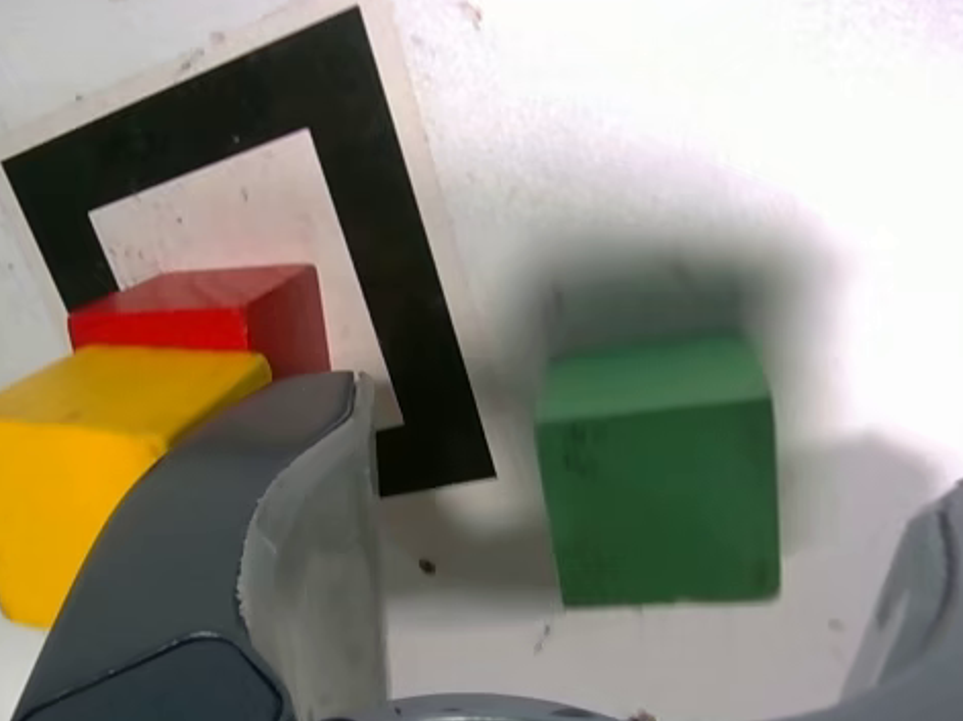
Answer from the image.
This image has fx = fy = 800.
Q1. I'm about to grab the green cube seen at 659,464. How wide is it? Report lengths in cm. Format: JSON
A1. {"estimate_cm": 3.9}

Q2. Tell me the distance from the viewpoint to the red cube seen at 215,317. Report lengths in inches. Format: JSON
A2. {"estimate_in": 6.0}

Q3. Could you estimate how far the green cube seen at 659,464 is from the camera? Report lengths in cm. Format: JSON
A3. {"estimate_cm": 13.8}

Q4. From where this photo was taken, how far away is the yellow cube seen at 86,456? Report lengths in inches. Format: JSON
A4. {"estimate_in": 4.8}

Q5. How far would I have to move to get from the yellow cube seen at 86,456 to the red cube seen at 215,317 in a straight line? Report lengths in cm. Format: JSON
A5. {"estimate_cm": 4.2}

